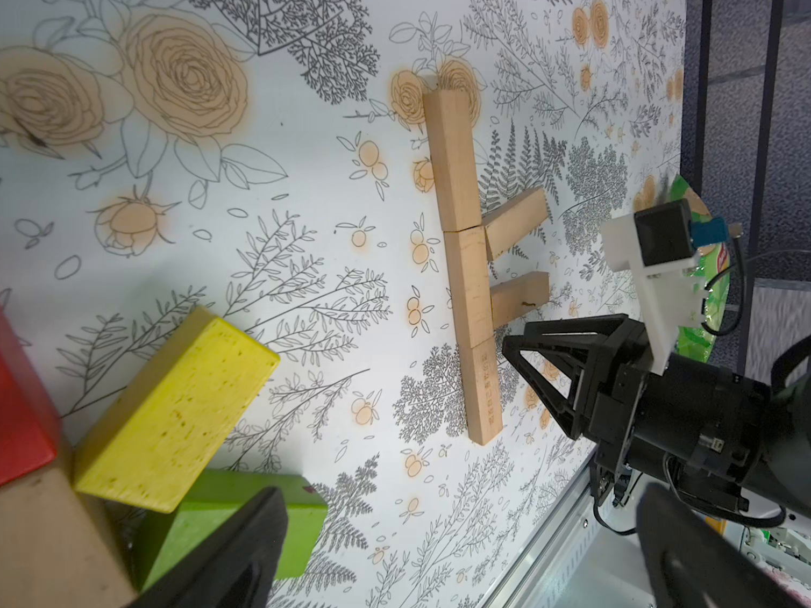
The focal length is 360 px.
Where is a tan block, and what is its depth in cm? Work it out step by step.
Location: (452, 154)
Edges: (432, 162), (474, 157)
Apparent size = sqrt((474 - 432)^2 + (162 - 157)^2) = 42 px
Real size: about 2.7 cm
Distance = focal length * real size / apparent size = 360 * 2.7 / 42 = 23.1 cm
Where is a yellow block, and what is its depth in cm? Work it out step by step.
Location: (144, 454)
Edges: (127, 386), (216, 451)
Apparent size = sqrt((216 - 127)^2 + (451 - 386)^2) = 110 px
Real size: about 3.7 cm
Distance = focal length * real size / apparent size = 360 * 3.7 / 110 = 12.1 cm
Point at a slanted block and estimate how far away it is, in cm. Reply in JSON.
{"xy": [29, 562], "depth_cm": 10.0}
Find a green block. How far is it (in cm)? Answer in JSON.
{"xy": [172, 533], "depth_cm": 12.3}
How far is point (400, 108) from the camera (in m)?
0.20
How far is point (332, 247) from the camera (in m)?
0.18
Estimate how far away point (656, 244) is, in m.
0.21
